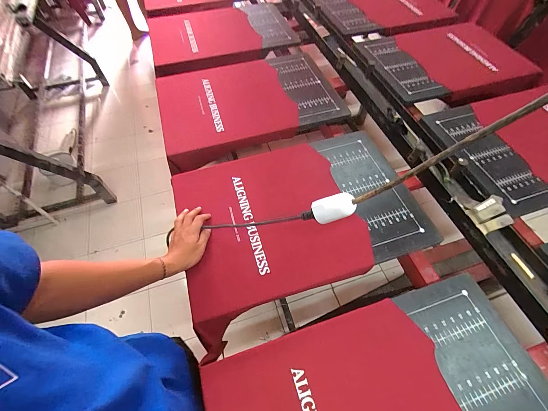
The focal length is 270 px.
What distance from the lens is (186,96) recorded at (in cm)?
106.5

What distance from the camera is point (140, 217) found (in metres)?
1.865

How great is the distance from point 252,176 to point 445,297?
0.539 meters

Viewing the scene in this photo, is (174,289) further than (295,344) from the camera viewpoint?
Yes

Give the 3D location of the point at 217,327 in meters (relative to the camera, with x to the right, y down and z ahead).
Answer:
(-0.121, 0.261, 0.579)

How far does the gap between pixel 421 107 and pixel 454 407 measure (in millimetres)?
911

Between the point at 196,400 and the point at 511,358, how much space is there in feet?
1.995

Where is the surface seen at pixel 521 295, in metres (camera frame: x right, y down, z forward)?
(0.544, 0.198, 0.594)

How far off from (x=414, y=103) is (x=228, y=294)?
2.989 ft

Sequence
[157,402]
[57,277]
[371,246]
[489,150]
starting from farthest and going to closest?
1. [489,150]
2. [371,246]
3. [57,277]
4. [157,402]

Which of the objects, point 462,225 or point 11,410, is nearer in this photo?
point 11,410

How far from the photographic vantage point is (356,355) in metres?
0.515

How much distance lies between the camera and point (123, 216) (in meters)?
1.848

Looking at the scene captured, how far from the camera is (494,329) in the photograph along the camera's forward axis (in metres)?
0.545

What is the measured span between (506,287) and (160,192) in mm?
1864

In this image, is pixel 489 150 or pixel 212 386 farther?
pixel 489 150

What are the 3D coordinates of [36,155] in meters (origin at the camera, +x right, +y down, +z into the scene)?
(-1.258, -0.266, 1.433)

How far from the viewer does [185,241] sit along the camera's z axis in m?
0.591

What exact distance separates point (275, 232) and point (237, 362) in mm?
283

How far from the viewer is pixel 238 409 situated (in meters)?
0.480

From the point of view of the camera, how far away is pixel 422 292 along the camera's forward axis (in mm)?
583

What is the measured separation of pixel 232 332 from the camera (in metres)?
1.391

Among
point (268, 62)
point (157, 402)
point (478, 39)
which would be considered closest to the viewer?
point (157, 402)
